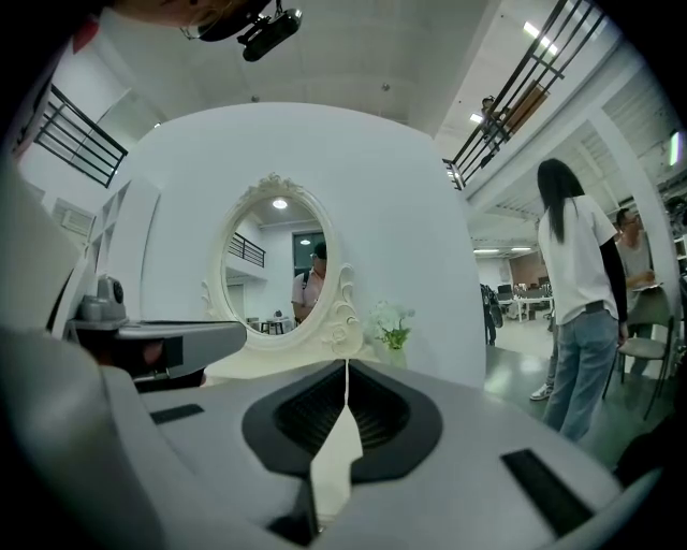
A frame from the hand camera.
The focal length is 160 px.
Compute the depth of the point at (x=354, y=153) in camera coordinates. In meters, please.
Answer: 0.695m
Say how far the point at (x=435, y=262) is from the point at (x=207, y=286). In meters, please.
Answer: 0.937m
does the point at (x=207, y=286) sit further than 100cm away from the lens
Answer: no
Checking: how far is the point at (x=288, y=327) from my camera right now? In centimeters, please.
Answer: 56.5cm
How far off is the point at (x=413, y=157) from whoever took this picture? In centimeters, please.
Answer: 73.1cm
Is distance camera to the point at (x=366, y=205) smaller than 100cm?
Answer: yes
